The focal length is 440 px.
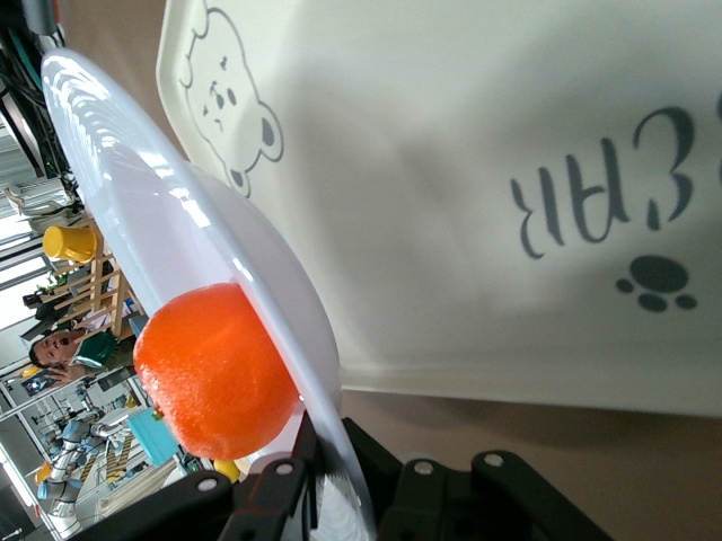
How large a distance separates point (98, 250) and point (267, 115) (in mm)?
827

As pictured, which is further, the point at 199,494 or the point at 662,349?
the point at 662,349

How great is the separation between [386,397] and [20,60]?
2.510ft

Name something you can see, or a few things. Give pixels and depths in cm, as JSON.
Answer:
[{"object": "plate", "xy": [243, 254], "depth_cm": 11.2}, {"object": "orange", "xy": [212, 384], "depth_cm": 15.0}, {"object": "tray", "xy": [474, 148], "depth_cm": 15.8}]

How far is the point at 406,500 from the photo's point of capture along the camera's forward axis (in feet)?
0.324

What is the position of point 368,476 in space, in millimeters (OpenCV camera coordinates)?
(1, 54, 115)

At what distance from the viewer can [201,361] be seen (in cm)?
15.1

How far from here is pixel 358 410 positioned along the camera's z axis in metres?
0.350

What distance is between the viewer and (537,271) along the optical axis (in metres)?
0.161

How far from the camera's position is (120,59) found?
1.328 ft

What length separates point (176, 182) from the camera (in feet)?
0.368

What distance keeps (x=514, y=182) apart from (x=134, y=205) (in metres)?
0.166

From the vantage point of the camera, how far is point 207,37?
261mm

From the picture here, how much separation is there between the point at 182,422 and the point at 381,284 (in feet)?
0.411

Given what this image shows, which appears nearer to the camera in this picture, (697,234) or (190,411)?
(697,234)

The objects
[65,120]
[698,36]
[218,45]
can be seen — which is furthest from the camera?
[218,45]

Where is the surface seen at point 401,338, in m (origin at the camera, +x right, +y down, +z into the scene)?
(0.021, 0.038, 0.251)

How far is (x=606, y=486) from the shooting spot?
0.604 ft
